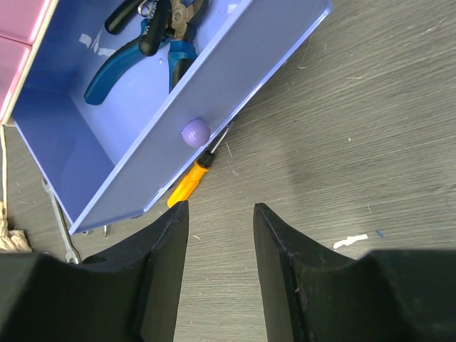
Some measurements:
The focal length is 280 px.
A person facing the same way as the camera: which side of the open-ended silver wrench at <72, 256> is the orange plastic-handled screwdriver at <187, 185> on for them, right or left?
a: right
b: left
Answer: a
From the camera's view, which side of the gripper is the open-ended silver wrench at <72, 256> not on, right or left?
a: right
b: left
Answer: a
